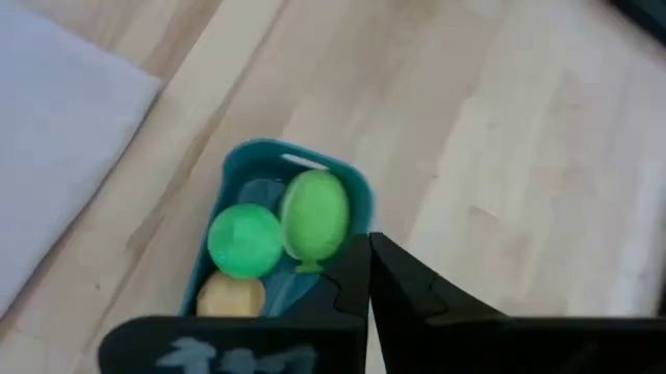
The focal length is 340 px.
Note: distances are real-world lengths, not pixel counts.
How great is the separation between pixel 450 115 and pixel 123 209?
0.285 meters

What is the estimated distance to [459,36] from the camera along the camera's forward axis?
0.331 meters

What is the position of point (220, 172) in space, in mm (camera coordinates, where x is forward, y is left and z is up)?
(255, 87, 11)

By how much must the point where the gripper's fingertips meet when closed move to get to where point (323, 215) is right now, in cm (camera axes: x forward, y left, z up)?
(11.6, 1.8, 0.0)

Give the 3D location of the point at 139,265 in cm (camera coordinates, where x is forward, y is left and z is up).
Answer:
(23.4, 13.6, -5.4)

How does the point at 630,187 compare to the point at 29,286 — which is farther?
the point at 630,187

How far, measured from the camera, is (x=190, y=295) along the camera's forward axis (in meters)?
0.229

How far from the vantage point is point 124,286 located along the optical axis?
9.03 inches

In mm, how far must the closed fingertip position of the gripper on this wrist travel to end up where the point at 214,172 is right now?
179

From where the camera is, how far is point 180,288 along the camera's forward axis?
23.9 cm

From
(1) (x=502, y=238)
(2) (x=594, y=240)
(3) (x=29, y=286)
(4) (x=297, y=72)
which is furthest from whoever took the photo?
(2) (x=594, y=240)

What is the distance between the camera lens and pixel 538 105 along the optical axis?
348 millimetres

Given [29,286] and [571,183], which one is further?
[571,183]

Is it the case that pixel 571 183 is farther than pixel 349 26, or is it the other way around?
pixel 571 183

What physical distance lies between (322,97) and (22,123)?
205mm

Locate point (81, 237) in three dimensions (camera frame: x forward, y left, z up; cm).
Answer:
(22.6, 17.1, -3.4)

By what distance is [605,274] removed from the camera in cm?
34.6

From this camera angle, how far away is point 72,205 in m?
0.218

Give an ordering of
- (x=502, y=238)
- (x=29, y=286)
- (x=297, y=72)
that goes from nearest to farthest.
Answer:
1. (x=29, y=286)
2. (x=297, y=72)
3. (x=502, y=238)

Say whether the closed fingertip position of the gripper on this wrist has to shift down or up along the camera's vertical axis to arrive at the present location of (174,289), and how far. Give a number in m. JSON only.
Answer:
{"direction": "down", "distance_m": 0.054}

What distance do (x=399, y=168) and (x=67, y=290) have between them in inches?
10.30

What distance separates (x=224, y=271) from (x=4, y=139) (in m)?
0.160

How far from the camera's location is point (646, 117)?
1.266 ft

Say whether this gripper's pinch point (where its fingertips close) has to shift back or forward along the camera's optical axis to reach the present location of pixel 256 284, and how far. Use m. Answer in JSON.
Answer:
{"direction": "forward", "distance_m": 0.116}

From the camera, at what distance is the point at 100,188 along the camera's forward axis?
0.232 meters

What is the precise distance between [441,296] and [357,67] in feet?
0.879

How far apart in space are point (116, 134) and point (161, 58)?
0.229ft
